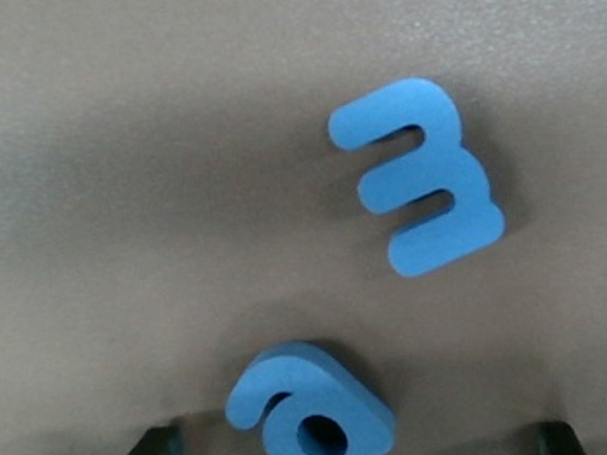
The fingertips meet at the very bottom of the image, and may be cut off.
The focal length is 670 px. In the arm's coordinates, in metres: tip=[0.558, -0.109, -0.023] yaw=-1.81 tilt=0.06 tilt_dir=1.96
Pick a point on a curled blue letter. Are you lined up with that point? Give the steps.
Curled blue letter: at (325, 428)
Spot straight below the gripper: (361, 441)
Error right in the image ≈ -0.005 m
Error up in the image ≈ 0.013 m
Image right, in the arm's axes = (cos(yaw), sin(yaw)) = (cos(-1.81), sin(-1.81)) = (-0.237, -0.972)
Image up, in the arm's axes = (-sin(yaw), cos(yaw)) = (0.972, -0.237)
Move = error right * image right + error up * image up = -0.005 * (-0.237, -0.972) + 0.013 * (0.972, -0.237) = (0.014, 0.002) m
New position = tip + move = (0.558, -0.109) + (0.014, 0.002) = (0.572, -0.107) m
Length of the move = sqrt(0.014^2 + 0.002^2) = 0.014 m
Lined up (within 0.02 m)? 0.014 < 0.02, so yes
